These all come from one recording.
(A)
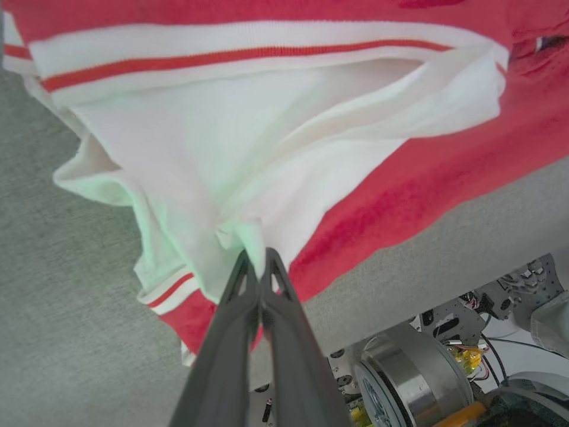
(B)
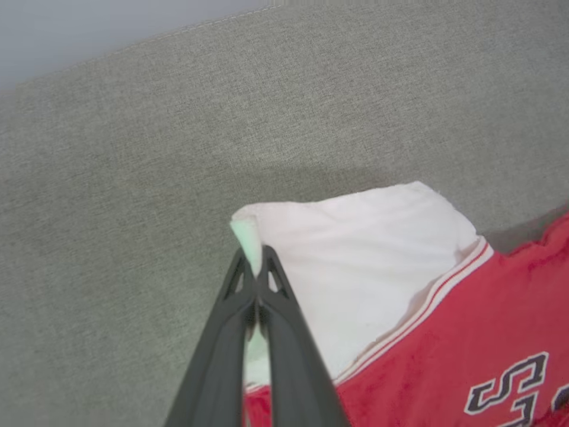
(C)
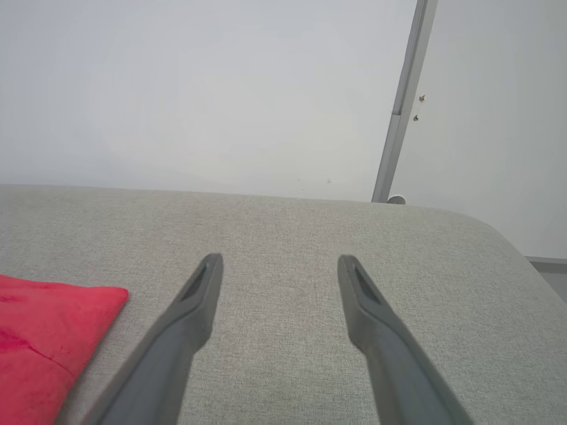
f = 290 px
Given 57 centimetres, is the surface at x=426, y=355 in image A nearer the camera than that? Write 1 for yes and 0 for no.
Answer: 1
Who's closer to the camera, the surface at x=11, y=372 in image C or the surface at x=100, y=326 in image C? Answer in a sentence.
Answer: Out of the surface at x=11, y=372 in image C and the surface at x=100, y=326 in image C, closest to the camera is the surface at x=11, y=372 in image C.
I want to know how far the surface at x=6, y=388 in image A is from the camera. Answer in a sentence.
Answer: Looking through the camera, the surface at x=6, y=388 in image A is about 14.9 centimetres away.
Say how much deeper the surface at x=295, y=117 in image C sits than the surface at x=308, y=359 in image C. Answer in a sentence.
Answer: The range offset of the surface at x=295, y=117 in image C beyond the surface at x=308, y=359 in image C is 34.3 centimetres.
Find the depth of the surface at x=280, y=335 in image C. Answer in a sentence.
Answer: The surface at x=280, y=335 in image C appears at a camera distance of 24.0 centimetres.
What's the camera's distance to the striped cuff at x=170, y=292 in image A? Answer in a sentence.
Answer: Judging by eye, the striped cuff at x=170, y=292 in image A is 14.3 centimetres from the camera.
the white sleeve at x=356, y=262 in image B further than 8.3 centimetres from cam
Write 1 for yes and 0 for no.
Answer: 1
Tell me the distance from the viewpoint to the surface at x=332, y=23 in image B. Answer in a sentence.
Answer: From the lens, the surface at x=332, y=23 in image B is about 23.6 centimetres away.
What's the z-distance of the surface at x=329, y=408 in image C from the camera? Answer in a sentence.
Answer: The distance between the lens and the surface at x=329, y=408 in image C is 19.9 centimetres.
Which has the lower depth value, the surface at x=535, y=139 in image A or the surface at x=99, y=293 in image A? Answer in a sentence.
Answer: The surface at x=535, y=139 in image A and the surface at x=99, y=293 in image A differ in depth, and the closer of them is the surface at x=99, y=293 in image A.
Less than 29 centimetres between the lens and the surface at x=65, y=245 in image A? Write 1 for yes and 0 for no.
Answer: 1
